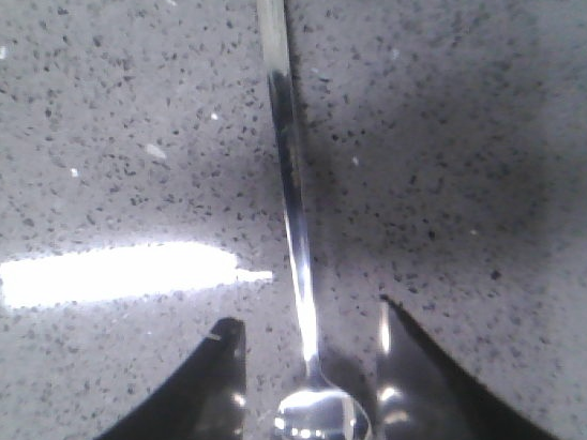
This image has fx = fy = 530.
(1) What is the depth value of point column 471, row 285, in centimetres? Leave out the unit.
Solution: 18.7
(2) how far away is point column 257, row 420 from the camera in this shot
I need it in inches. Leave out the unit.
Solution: 7.7
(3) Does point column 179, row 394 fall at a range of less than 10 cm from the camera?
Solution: yes
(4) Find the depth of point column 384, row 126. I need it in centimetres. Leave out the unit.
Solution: 17.7
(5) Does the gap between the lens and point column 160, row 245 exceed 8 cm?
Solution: yes
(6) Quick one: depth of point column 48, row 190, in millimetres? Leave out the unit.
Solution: 182
